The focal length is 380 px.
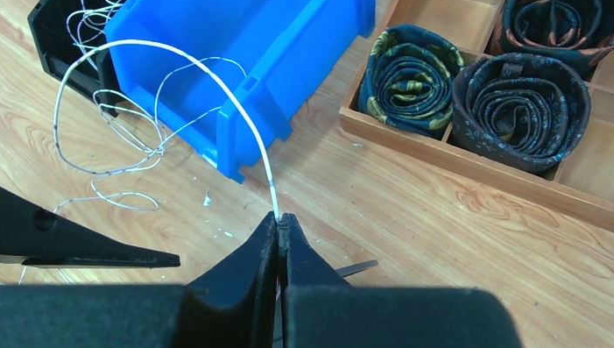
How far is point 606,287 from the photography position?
0.979 feet

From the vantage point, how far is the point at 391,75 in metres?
0.33

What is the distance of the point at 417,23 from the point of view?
0.38 metres

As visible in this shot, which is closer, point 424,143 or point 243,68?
point 424,143

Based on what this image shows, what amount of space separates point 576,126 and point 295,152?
0.23 meters

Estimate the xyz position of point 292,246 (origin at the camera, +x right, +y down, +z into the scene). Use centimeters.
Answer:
(-0.4, 2.0, 10.6)

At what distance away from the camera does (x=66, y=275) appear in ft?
1.28

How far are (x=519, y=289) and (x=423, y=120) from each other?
15.9cm

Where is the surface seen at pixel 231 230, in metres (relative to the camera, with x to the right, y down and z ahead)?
(-0.074, 0.056, 0.367)

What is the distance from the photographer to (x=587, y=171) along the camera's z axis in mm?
317

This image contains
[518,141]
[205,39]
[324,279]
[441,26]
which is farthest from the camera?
[205,39]

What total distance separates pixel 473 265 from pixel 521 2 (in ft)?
0.72

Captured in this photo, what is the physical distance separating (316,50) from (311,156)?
0.10 metres

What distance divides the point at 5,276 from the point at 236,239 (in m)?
0.27

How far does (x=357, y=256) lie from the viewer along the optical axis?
1.113 ft

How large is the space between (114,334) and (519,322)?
13.65 inches

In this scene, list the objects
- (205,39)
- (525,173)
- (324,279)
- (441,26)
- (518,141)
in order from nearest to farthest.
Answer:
1. (324,279)
2. (525,173)
3. (518,141)
4. (441,26)
5. (205,39)

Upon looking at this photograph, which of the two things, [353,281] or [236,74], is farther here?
[236,74]

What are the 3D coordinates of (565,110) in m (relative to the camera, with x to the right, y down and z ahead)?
(0.193, -0.048, 0.284)

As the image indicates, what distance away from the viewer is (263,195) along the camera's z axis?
37.0cm

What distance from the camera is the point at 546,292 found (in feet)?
1.00

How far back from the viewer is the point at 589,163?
31.8 centimetres

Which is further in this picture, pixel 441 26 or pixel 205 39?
pixel 205 39
